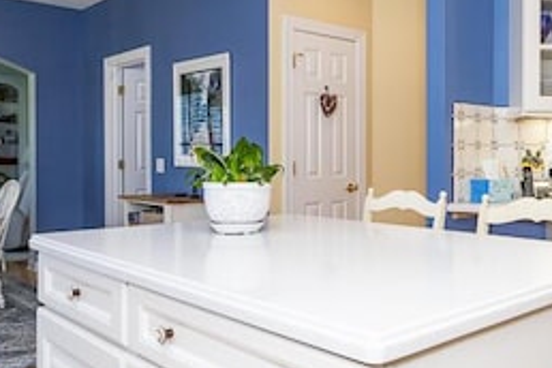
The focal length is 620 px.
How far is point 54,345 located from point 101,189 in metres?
4.77

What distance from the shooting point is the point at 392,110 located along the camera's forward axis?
15.1 feet

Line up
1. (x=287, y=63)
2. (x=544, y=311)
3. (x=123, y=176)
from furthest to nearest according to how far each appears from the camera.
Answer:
1. (x=123, y=176)
2. (x=287, y=63)
3. (x=544, y=311)

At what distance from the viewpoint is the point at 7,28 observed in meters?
6.27

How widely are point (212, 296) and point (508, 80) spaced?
2.47 m

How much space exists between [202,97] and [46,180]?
8.47ft

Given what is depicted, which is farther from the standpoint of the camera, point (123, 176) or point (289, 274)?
point (123, 176)

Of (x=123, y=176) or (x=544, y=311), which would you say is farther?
(x=123, y=176)

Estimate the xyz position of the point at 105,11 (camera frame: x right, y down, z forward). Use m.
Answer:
(-1.55, -1.64, 6.18)

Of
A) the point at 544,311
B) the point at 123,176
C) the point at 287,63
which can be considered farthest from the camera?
the point at 123,176

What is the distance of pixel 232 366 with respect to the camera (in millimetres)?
1055

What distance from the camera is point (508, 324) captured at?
0.99 meters

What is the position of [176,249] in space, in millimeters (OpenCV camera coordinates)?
(-224, 154, 1552)

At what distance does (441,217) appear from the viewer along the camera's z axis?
2.03 meters

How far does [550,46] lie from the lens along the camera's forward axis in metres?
2.86

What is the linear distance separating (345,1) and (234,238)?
3140 mm

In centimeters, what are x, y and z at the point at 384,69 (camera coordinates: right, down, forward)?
(83, -87, 458)

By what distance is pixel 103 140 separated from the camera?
6.29m

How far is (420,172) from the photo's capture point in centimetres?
473

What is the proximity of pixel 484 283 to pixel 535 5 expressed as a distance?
2269 mm

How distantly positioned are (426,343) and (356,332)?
99mm

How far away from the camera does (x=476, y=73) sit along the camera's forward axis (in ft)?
9.87
